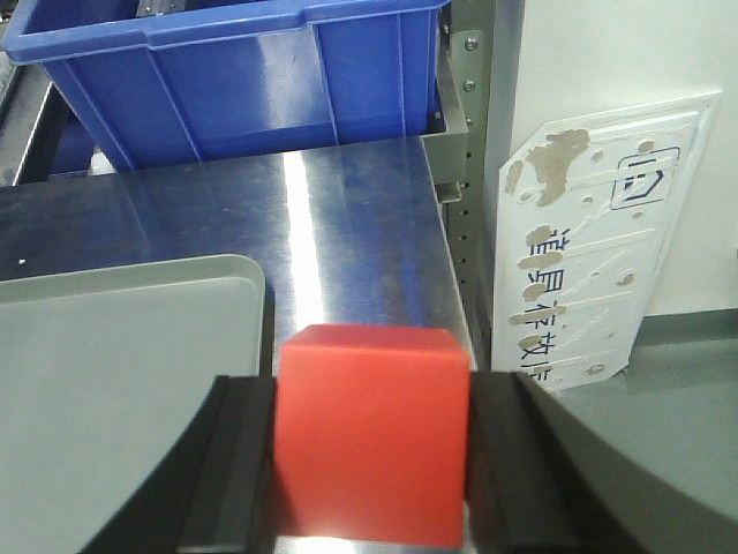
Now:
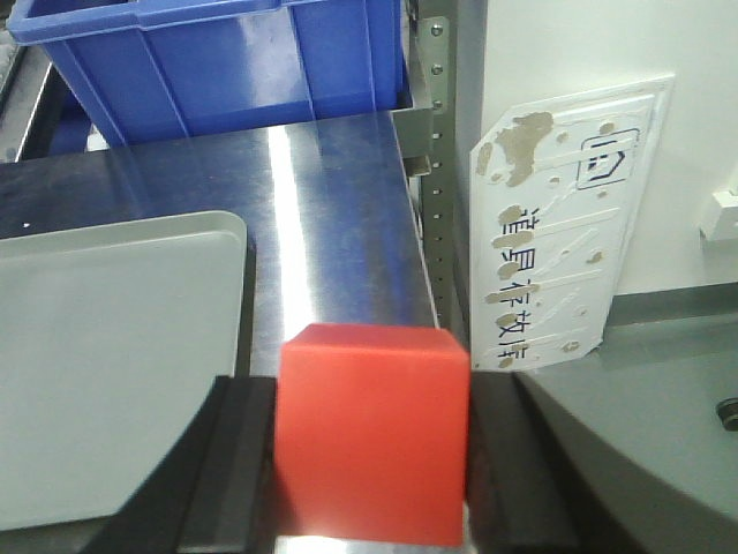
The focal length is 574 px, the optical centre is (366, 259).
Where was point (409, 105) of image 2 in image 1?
[442, 130]
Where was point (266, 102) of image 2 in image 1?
[287, 124]
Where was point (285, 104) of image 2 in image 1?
[307, 126]
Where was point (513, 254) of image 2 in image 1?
[540, 275]
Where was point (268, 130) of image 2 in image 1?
[287, 157]
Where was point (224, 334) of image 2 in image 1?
hidden
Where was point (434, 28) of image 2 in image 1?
[468, 42]
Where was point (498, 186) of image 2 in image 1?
[528, 205]
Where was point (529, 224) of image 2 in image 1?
[559, 245]
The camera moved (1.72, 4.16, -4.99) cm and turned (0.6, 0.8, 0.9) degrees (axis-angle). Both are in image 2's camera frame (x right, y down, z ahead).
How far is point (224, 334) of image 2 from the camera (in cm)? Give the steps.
In image 1: hidden, so can't triangulate
Estimated depth ≈ 40.3 cm
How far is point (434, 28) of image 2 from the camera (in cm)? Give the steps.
In image 1: (468, 42)
Lens distortion: small
Without the rotation = (468, 42) rotated by (-0.6, -0.8, -0.9) degrees = (456, 48)
Disparity in x = 456 − 434 = 22 px
Pixels from centre = 456 − 366 = 90 px
Depth = (focal length × move right − pixels from centre × move ahead) ÷ disparity = (574 × 1.72 − 90 × (-4.99)) ÷ 22 = (987.28 − (-449.1)) ÷ 22 = 1436.38 ÷ 22 = 65.3 cm
